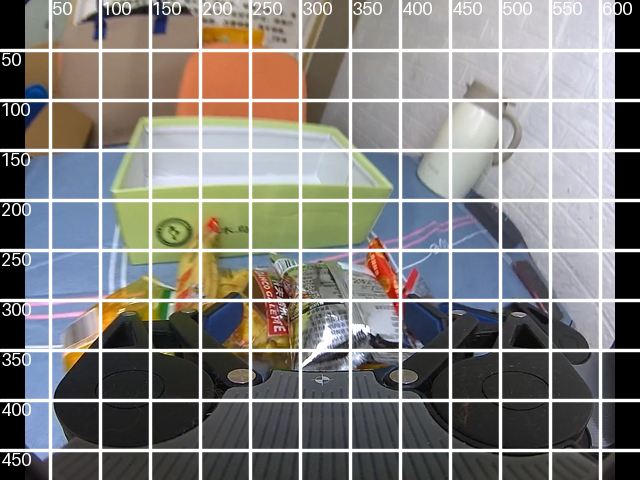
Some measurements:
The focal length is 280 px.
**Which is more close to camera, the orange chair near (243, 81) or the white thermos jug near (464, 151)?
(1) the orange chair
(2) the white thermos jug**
2

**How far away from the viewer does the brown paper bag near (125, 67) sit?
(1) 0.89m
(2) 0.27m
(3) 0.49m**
3

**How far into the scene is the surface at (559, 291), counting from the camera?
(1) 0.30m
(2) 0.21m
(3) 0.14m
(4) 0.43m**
4

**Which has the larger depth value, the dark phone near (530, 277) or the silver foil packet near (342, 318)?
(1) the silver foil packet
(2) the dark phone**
2

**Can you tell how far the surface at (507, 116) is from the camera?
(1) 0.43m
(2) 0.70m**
1

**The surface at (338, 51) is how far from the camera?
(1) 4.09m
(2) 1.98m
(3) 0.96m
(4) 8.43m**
3

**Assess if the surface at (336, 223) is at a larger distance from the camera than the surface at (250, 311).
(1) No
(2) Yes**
2

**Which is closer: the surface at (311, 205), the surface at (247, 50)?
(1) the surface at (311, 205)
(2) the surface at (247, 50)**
1

